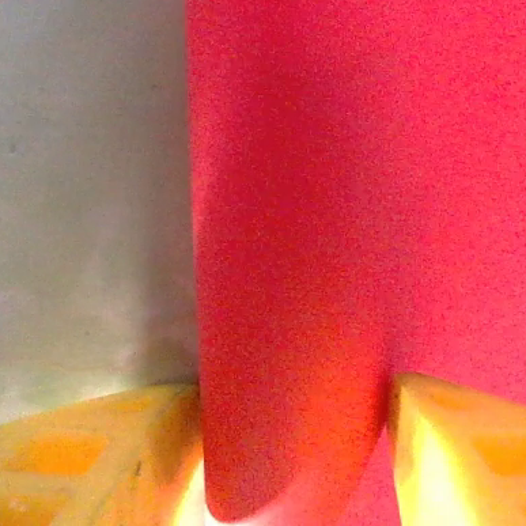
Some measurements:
- to point at the red sheet @ [423, 49] how must the gripper move in left right and up down
A. right: 20 millimetres, then down: 54 millimetres B. right: 20 millimetres, then up: 54 millimetres
- B
- Range to the red sheet @ [423, 49]?
A. 78 millimetres B. 16 millimetres C. 170 millimetres D. 35 millimetres
- A
